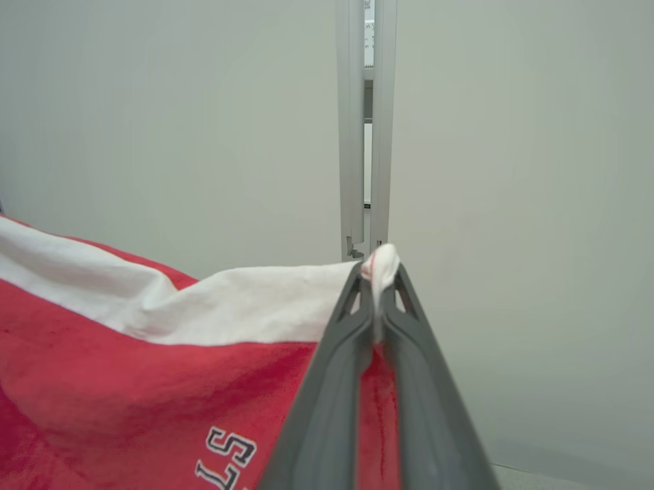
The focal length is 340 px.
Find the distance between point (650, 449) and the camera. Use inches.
18.8 in from the camera.
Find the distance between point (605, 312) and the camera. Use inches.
17.6 in from the camera.
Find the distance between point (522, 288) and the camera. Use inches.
19.0 in from the camera.
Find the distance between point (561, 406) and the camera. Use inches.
20.2 in from the camera.
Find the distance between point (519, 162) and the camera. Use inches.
17.1 in from the camera.
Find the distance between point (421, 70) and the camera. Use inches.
17.6 in from the camera.
